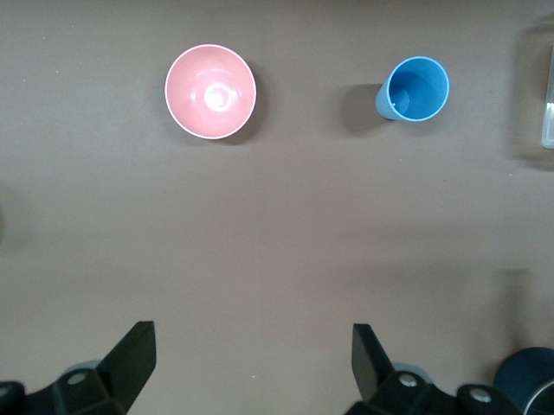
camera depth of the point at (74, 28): 21.0 inches
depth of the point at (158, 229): 22.8 inches
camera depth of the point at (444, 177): 21.9 inches
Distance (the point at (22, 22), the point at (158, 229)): 15.5 inches
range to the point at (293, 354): 24.0 inches
